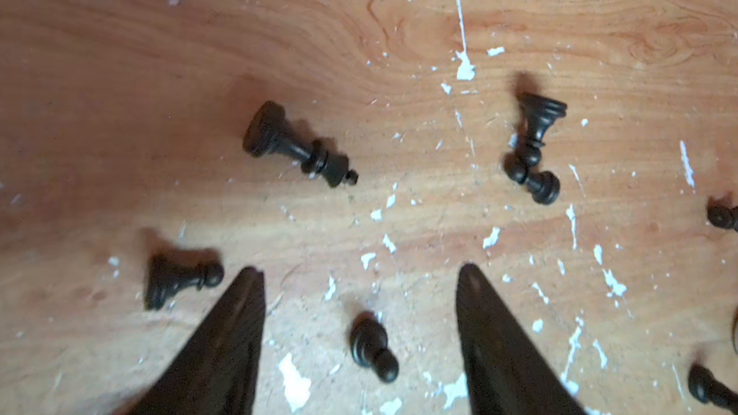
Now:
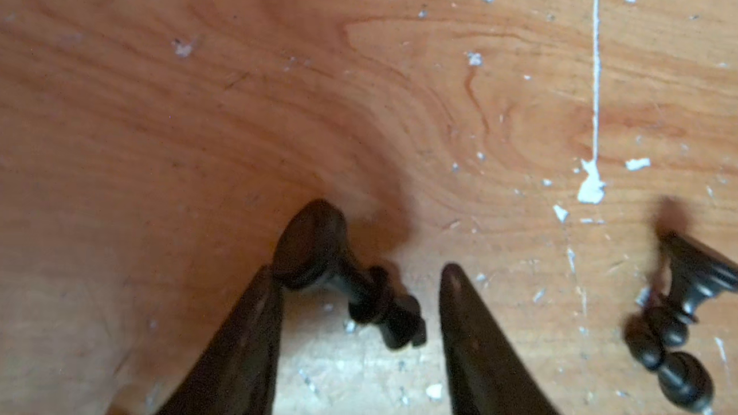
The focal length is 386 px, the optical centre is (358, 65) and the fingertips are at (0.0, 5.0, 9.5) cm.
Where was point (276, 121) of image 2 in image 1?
[242, 43]
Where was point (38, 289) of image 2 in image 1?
[96, 165]
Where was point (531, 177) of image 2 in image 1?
[422, 66]
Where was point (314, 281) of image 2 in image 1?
[267, 151]
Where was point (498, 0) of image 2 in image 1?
out of view
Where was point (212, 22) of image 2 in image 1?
out of view
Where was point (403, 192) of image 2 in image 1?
[335, 82]
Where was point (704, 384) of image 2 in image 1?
[552, 183]
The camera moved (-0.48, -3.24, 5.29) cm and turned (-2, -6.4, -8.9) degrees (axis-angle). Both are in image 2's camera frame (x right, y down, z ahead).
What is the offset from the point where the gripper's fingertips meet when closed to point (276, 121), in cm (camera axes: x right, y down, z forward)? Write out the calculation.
Match in image 1: (242, 43)
Lens distortion: small
Corrected for the turn = (242, 43) rotated by (2, 6.4, 8.9) degrees = (293, 16)
Shift in y = 16 − 121 = -105 px
Pixels from centre = 16 − 65 = -49 px
Depth = (focal length × move down − pixels from centre × move ahead) ÷ shift = (386 × (-3.24) − (-49) × 5.29) ÷ (-105) = (-1250.64 − (-259.21)) ÷ (-105) = -991.43 ÷ (-105) = 9.4 cm
Right of the camera = (x − centre x) × depth ÷ focal length = (276 − 358) × 9.4 ÷ 386 = -2.0 cm
Down from the camera = (y − centre y) × depth ÷ focal length = (121 − 65) × 9.4 ÷ 386 = 1.4 cm
Offset = (right, down, depth) − fingertips = (-2.0, 1.4, 9.4) − (0.0, 5.0, 9.5) = (-2.0, -3.6, -0.1) cm
If I closed now, would that point be between the fingertips? no
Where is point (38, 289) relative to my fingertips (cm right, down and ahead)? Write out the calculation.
Match in image 1: (96, 165)
Lens distortion: small
Corrected for the turn = (96, 165) rotated by (2, 6.4, 8.9) degrees = (146, 109)
Shift in y = 109 − 289 = -180 px
Pixels from centre = 109 − 65 = 44 px
Depth = (focal length × move down − pixels from centre × move ahead) ÷ shift = (386 × (-3.24) − 44 × 5.29) ÷ (-180) = (-1250.64 − 232.76) ÷ (-180) = -1483.4 ÷ (-180) = 8.2 cm
Right of the camera ≈ -6.8 cm
Down from the camera ≈ 4.5 cm
Offset = (right, down, depth) − fingertips = (-6.8, 4.5, 8.2) − (0.0, 5.0, 9.5) = (-6.8, -0.5, -1.3) cm
If I closed now, would that point be between the fingertips? no
